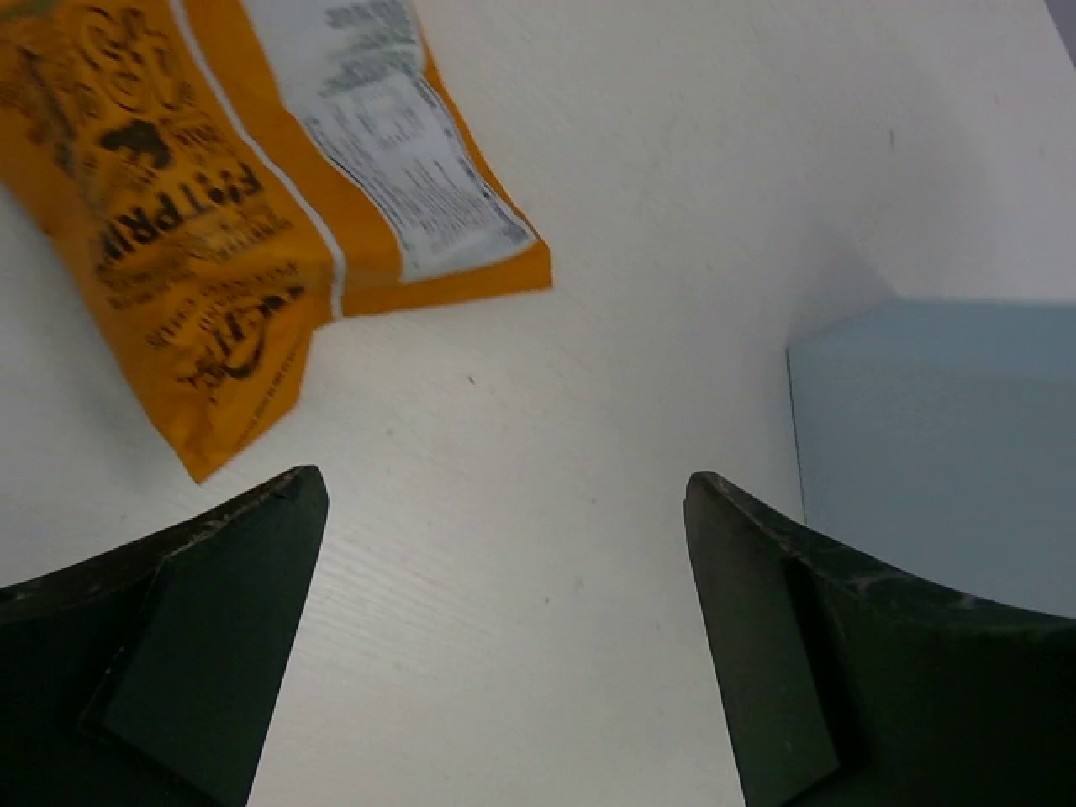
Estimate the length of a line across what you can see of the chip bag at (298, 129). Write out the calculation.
Actual size ≈ 14.6 cm
Edges: (67, 260), (429, 56)
Size in the image = √((429 − 67)² + (260 − 56)²) = 416 px
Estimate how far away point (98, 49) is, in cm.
17.2
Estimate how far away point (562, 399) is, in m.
0.323
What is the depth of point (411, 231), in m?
0.232
